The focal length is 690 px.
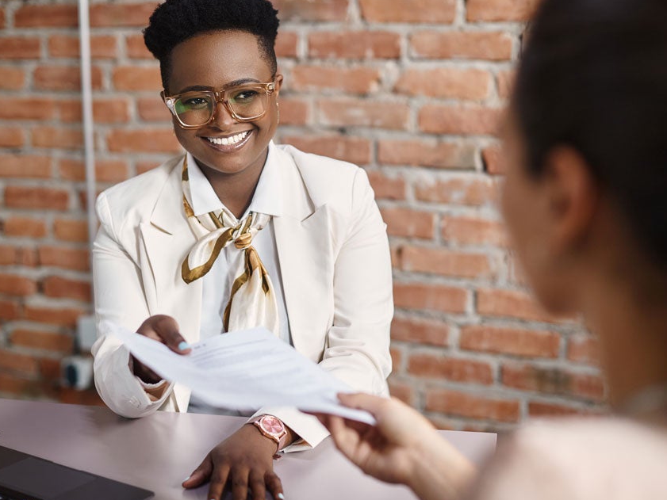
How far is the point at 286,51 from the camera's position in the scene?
1.77m

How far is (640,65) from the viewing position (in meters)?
0.46

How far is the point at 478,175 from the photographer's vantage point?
1.70m

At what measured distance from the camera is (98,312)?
1.33 meters

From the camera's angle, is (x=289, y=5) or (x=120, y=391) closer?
(x=120, y=391)

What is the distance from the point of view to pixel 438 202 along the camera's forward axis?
1.73 metres

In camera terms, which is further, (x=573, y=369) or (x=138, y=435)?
(x=573, y=369)

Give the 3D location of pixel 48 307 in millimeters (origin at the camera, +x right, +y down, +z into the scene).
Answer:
(-863, 176, 2067)

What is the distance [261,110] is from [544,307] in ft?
2.82

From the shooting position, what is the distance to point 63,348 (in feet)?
6.85

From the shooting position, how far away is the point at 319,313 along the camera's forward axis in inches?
55.4

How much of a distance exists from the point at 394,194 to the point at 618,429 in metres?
1.32

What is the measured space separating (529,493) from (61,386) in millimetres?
1963

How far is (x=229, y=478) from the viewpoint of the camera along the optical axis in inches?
34.4

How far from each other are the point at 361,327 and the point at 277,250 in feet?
0.77

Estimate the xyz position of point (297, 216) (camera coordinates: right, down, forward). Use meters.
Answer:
(-0.08, -0.07, 1.44)

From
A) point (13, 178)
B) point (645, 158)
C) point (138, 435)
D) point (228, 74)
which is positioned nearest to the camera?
point (645, 158)

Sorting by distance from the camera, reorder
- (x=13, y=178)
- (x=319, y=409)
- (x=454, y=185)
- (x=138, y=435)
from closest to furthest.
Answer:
(x=319, y=409) → (x=138, y=435) → (x=454, y=185) → (x=13, y=178)

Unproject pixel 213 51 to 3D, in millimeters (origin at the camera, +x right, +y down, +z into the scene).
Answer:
(-226, -374, 1288)

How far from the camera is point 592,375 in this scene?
1713mm

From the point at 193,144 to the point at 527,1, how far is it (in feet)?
2.84

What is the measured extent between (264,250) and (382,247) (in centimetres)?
26

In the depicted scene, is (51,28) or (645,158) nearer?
(645,158)
